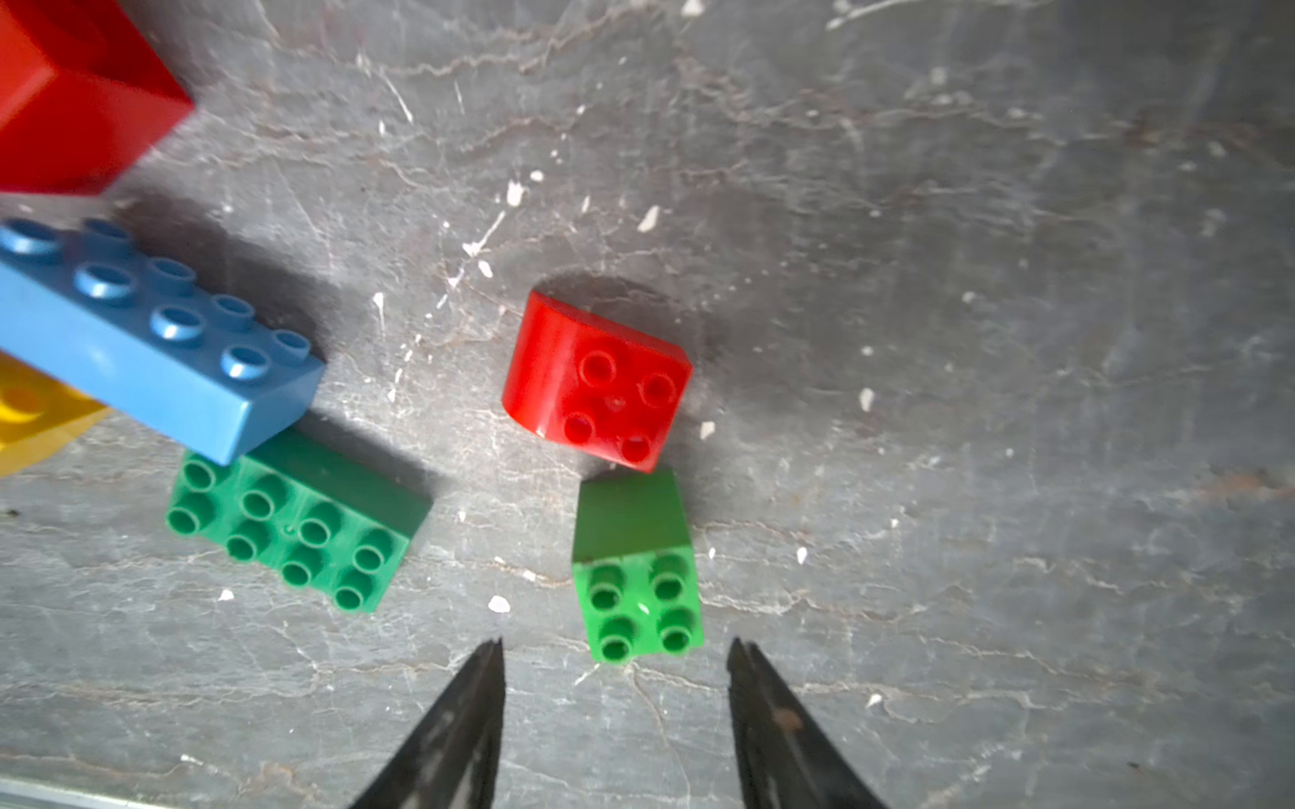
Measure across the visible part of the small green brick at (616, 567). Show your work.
Real size ≈ 3.2 cm
Opposite edges: (573, 574), (694, 556)
Size in pixels = √((694 - 573)² + (574 - 556)²) = 122 px
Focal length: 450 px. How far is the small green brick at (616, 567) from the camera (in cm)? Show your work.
Distance from the camera = focal length × real size / size in pixels = 450 × 3.2 / 122 = 11.8 cm
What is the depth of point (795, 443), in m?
0.148
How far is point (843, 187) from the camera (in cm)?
12.3
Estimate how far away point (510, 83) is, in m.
0.113
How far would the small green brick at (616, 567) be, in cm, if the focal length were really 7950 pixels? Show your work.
Distance from the camera = focal length × real size / size in pixels = 7950 × 3.2 / 122 = 208.5 cm
